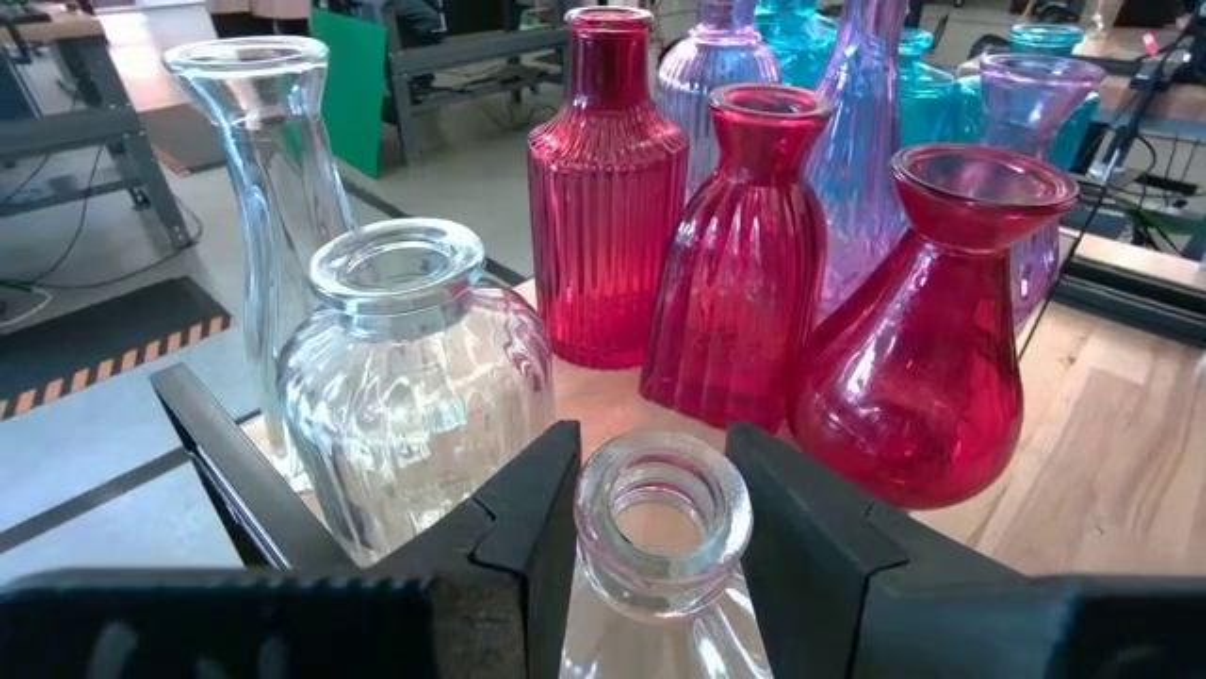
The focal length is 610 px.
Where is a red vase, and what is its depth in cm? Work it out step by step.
Position in the image: (605, 151)
Edge pixels: (530, 187), (683, 187)
Apparent span = 683 − 530 = 153 px
Actual span ≈ 5.5 cm
Depth = focal length × actual span / apparent span = 610 × 5.5 / 153 = 21.9 cm
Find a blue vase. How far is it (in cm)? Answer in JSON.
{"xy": [1037, 38], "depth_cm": 28.6}
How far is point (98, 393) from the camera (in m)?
1.755
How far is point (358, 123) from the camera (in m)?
3.113
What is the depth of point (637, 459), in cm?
10.6
